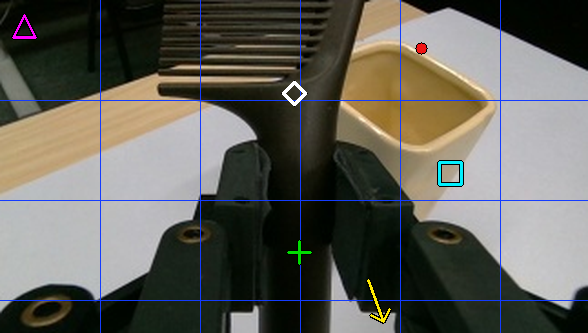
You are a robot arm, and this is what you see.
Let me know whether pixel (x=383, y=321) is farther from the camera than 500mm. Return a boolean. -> False
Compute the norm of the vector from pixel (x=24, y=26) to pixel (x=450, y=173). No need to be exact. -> 1845mm
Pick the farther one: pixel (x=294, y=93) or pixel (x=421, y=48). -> Pixel (x=421, y=48)
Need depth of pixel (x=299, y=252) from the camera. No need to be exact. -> 100mm
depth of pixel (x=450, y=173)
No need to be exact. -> 229mm
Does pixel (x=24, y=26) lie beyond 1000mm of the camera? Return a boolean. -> True
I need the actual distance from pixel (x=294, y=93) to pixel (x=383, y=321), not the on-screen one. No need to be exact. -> 187mm
